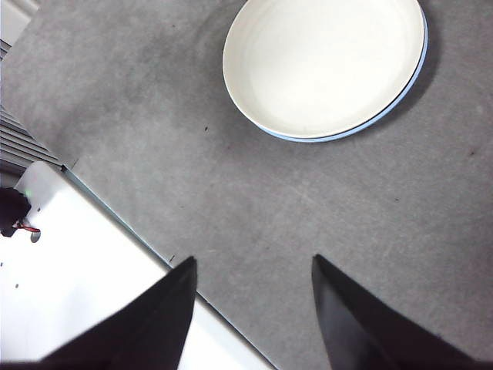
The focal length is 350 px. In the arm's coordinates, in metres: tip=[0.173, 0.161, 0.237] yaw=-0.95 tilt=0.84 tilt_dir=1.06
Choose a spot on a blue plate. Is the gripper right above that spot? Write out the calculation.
Blue plate: pixel (399, 98)
Where the gripper would land: (356, 300)
Offset right in the picture ≈ 0.059 m
Offset up in the picture ≈ 0.170 m
Picture right, in the arm's axes = (cos(yaw), sin(yaw)) = (cos(-0.95), sin(-0.95)) = (0.582, -0.813)
Picture up, in the arm's axes = (-sin(yaw), cos(yaw)) = (0.813, 0.582)
Move = offset right × picture right + offset up × picture up = 0.059 × (0.582, -0.813) + 0.170 × (0.813, 0.582) = (0.173, 0.051) m
New position = tip + move = (0.173, 0.161) + (0.173, 0.051) = (0.346, 0.212) m
Distance to move = √(0.173² + 0.051²) = 0.180 m
Lined up (within 0.02 m)? 0.180 ≥ 0.02, so no
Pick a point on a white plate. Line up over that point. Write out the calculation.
White plate: pixel (323, 65)
Where the gripper would land: (356, 300)
Offset right in the picture ≈ -0.007 m
Offset up in the picture ≈ 0.239 m
Picture right, in the arm's axes = (cos(yaw), sin(yaw)) = (cos(-0.95), sin(-0.95)) = (0.582, -0.813)
Picture up, in the arm's axes = (-sin(yaw), cos(yaw)) = (0.813, 0.582)
Move = offset right × picture right + offset up × picture up = -0.007 × (0.582, -0.813) + 0.239 × (0.813, 0.582) = (0.190, 0.145) m
New position = tip + move = (0.173, 0.161) + (0.190, 0.145) = (0.363, 0.306) m
Distance to move = √(0.190² + 0.145²) = 0.239 m
Lined up before moving (within 0.02 m)? 0.239 ≥ 0.02, so no
